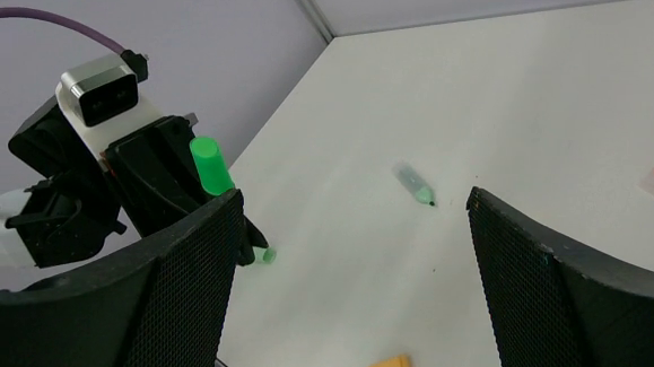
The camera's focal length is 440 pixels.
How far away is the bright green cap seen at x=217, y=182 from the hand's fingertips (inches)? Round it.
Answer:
Around 6 in.
